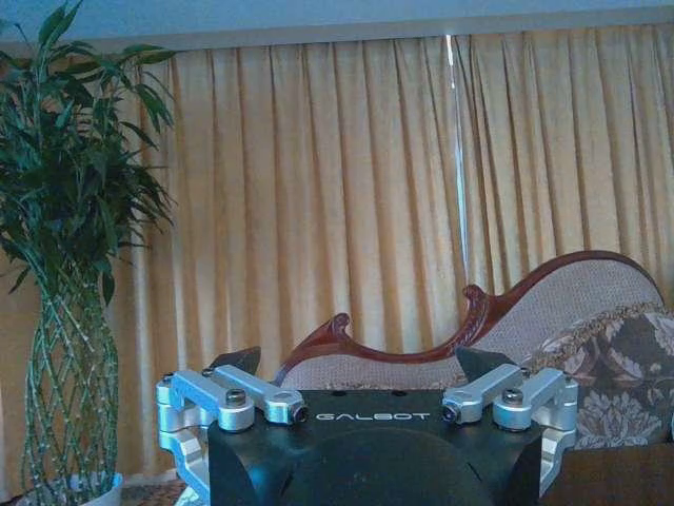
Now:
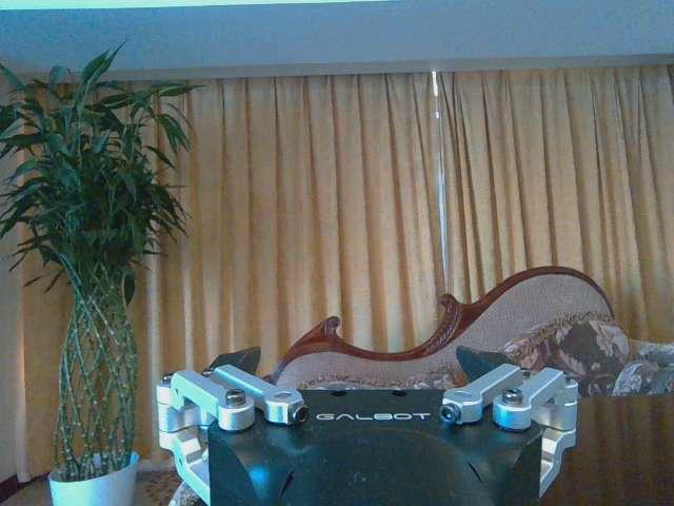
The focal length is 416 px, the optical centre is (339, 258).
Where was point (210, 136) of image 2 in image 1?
[199, 114]
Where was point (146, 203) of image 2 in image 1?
[123, 188]
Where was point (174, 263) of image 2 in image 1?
[161, 256]
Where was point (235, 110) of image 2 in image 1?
[226, 84]
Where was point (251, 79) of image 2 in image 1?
[243, 49]
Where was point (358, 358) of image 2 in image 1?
[371, 361]
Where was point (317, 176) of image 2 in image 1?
[320, 156]
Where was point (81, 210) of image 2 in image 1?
[43, 195]
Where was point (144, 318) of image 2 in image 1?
[131, 319]
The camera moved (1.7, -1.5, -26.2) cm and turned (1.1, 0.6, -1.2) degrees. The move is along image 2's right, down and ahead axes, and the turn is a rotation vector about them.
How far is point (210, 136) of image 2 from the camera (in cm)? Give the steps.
In image 1: (199, 114)
Lens distortion: small
With the camera's turn undone = (199, 114) rotated by (-1.1, -0.6, 1.2) degrees = (198, 119)
Disparity in y = 119 - 136 = -17 px
Pixels from centre = 119 - 258 = -139 px
Depth = (focal length * move down - pixels from centre * move ahead) / disparity = (416 * (-1.5) - (-139) * (-26.2)) / (-17) = (-624 - 3641.8) / (-17) = -4265.8 / (-17) = 250.9 cm
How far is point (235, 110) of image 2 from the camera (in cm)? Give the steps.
In image 1: (226, 84)
Lens distortion: small
With the camera's turn undone = (226, 84) rotated by (-1.1, -0.6, 1.2) degrees = (226, 90)
Disparity in y = 90 - 110 = -20 px
Pixels from centre = 90 - 258 = -168 px
Depth = (focal length * move down - pixels from centre * move ahead) / disparity = (416 * (-1.5) - (-168) * (-26.2)) / (-20) = (-624 - 4401.6) / (-20) = -5025.6 / (-20) = 251.3 cm
